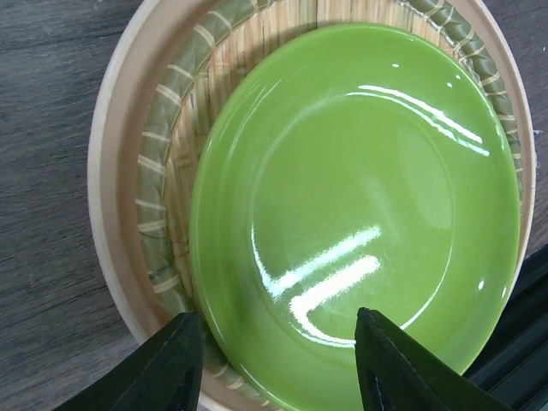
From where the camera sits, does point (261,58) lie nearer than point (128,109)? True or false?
false
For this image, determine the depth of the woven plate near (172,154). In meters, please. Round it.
0.10 m
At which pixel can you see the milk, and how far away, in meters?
The camera can't see the milk from here.
